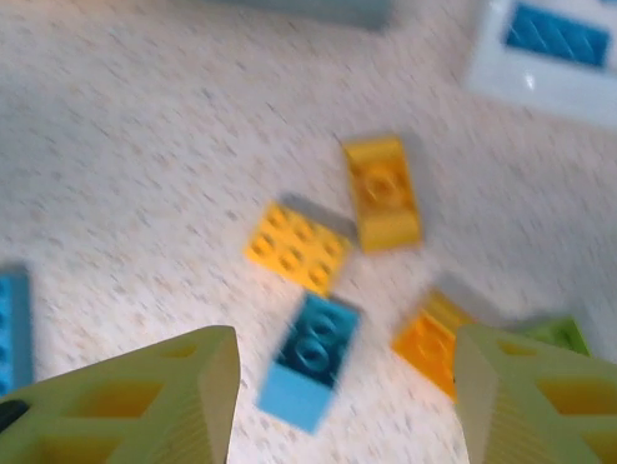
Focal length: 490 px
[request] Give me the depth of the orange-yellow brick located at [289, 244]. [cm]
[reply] 25cm
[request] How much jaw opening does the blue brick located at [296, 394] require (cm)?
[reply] 3cm
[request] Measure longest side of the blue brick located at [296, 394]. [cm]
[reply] 6cm
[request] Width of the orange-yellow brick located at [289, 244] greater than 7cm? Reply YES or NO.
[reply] NO
